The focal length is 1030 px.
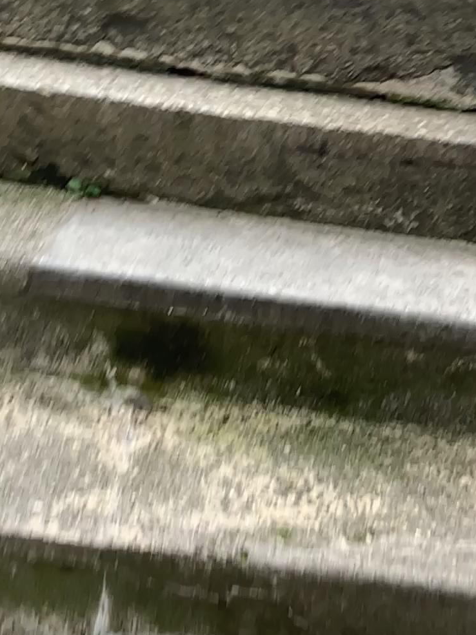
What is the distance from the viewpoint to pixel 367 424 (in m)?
1.23

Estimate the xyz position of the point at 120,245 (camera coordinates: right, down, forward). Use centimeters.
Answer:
(-15, -9, 129)

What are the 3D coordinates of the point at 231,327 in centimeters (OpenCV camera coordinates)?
(-1, 1, 122)

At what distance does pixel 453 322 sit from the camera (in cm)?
119

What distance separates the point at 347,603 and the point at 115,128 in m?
0.73

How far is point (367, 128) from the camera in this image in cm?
140

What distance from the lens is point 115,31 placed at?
5.35 ft

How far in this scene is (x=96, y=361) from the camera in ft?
4.08

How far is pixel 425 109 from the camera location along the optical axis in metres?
1.57

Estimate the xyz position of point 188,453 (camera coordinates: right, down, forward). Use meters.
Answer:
(-0.06, 0.15, 1.15)

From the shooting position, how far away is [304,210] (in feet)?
4.68

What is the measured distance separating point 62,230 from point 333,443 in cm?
44

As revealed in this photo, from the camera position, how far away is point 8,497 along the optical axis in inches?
41.2

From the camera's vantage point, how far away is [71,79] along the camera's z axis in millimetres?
1480
